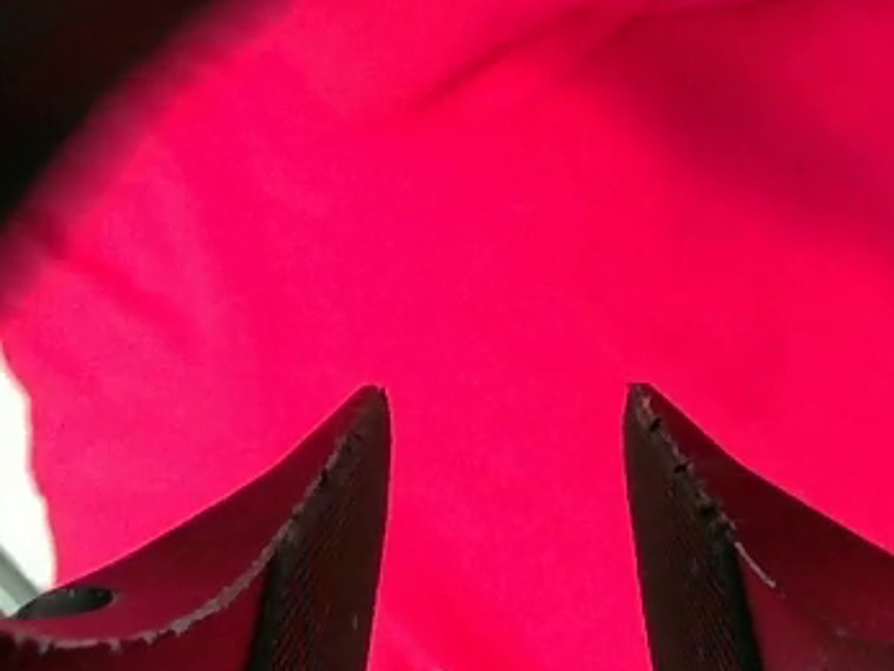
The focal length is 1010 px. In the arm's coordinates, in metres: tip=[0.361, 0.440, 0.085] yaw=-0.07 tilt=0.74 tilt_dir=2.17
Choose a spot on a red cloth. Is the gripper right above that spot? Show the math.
Red cloth: at (797, 24)
Spot straight below the gripper: (697, 249)
Error right in the picture ≈ 0.018 m
Error up in the picture ≈ 0.047 m
Picture right, in the arm's axes = (cos(yaw), sin(yaw)) = (cos(-0.07), sin(-0.07)) = (0.998, -0.070)
Picture up, in the arm's axes = (-sin(yaw), cos(yaw)) = (0.070, 0.998)
Move = error right · picture right + error up · picture up = 0.018 · (0.998, -0.070) + 0.047 · (0.070, 0.998) = (0.021, 0.046) m
New position = tip + move = (0.361, 0.440) + (0.021, 0.046) = (0.382, 0.486) m
Length of the move = √(0.021² + 0.046²) = 0.051 m
Lined up (within 0.02 m)? 0.051 ≥ 0.02, so no
